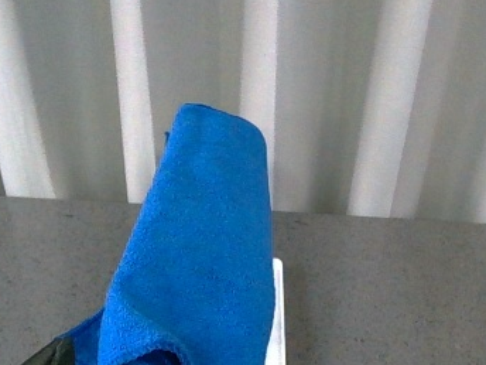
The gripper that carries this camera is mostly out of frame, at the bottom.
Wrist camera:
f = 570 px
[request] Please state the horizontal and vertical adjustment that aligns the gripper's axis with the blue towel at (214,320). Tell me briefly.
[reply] Move the gripper 0.028m to the left and 0.119m down.
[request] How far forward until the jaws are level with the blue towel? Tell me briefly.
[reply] That'd be 0.166m.
